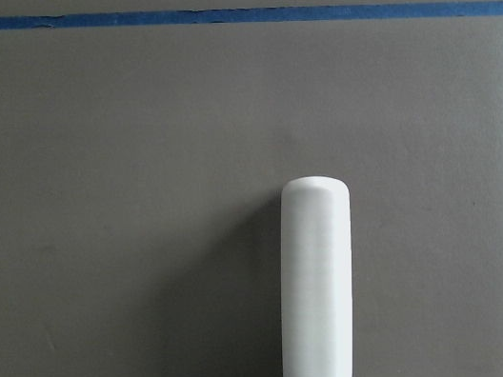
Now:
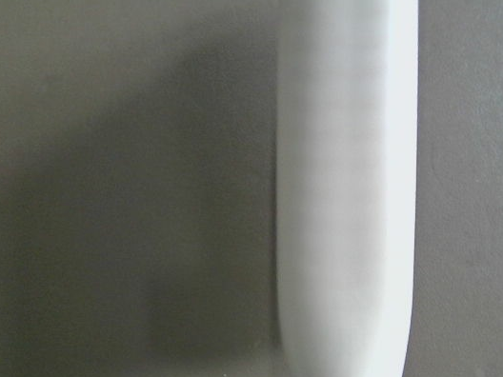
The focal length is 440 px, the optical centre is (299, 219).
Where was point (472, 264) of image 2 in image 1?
[367, 332]
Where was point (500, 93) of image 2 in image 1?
[379, 224]
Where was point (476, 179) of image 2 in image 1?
[367, 278]
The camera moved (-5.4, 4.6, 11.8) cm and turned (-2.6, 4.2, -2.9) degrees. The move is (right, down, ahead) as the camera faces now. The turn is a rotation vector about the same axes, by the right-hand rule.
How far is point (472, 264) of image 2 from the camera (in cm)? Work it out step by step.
Match in image 1: (367, 332)
Lens distortion: small
Without the rotation = (367, 332) rotated by (2.6, -4.2, 2.9) degrees = (329, 313)
Parallax in x = 329 - 472 = -143 px
Pixels from centre = 329 - 299 = 30 px
Depth = (focal length * move right - pixels from centre * move ahead) / parallax = (440 * (-5.4) - 30 * 11.8) / (-143) = (-2376 - 354) / (-143) = -2730 / (-143) = 19.1 cm
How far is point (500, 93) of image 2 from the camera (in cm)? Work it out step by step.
Match in image 1: (379, 224)
Lens distortion: small
Without the rotation = (379, 224) rotated by (2.6, -4.2, 2.9) degrees = (346, 207)
Parallax in x = 346 - 500 = -154 px
Pixels from centre = 346 - 299 = 47 px
Depth = (focal length * move right - pixels from centre * move ahead) / parallax = (440 * (-5.4) - 47 * 11.8) / (-154) = (-2376 - 554.6) / (-154) = -2930.6 / (-154) = 19.0 cm
